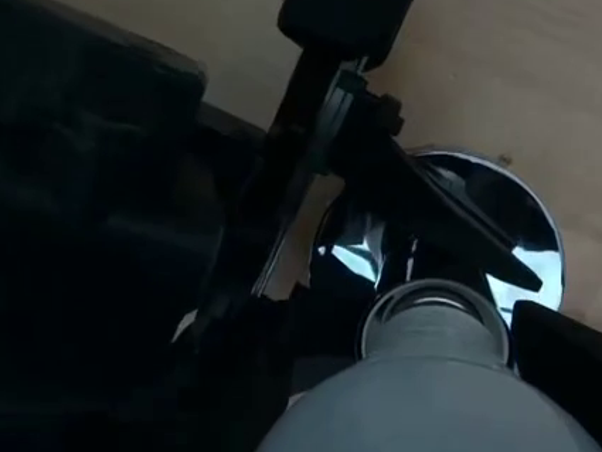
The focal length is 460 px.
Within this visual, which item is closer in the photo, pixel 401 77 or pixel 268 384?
pixel 268 384

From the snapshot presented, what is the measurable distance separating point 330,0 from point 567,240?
5.33 inches

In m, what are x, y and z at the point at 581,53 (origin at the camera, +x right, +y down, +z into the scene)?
(0.101, -0.063, 0.155)

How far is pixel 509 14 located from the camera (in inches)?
6.21

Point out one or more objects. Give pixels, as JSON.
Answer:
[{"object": "round silver socket", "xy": [546, 264]}]

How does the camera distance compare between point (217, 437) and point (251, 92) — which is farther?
point (251, 92)

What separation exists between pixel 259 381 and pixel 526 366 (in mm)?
56

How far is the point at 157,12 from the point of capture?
18.9cm

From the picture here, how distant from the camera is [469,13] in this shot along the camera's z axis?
161 millimetres

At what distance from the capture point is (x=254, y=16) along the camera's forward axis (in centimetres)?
18.1

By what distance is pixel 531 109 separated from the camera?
16.3 cm

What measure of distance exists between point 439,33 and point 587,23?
52 mm

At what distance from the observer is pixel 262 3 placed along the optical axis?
17.9 cm

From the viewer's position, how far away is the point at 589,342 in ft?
0.242

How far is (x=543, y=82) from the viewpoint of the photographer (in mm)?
160

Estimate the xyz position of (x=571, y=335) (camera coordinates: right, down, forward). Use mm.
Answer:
(49, 20, 77)

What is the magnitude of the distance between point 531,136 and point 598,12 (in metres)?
0.048

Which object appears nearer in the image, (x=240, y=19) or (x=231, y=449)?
(x=231, y=449)
